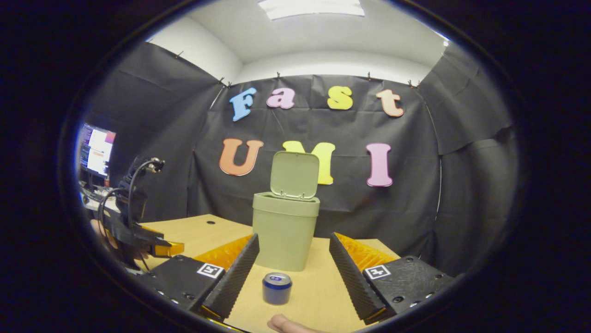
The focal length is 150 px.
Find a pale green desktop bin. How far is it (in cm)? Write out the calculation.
Pixel: (286, 207)
Edges: (252, 206), (318, 214)
Apparent span = sqrt((318 - 252)^2 + (214 - 206)^2) = 66 px
Real span: about 19.1 cm
Depth = focal length * real span / apparent span = 150 * 19.1 / 66 = 43.4 cm
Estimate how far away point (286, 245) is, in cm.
39.7
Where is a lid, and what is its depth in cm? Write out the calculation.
Pixel: (296, 165)
Edges: (271, 172), (317, 177)
Apparent span = sqrt((317 - 271)^2 + (177 - 172)^2) = 46 px
Real span: about 19.1 cm
Depth = focal length * real span / apparent span = 150 * 19.1 / 46 = 62.3 cm
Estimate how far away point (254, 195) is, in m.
0.418
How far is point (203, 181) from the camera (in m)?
0.954
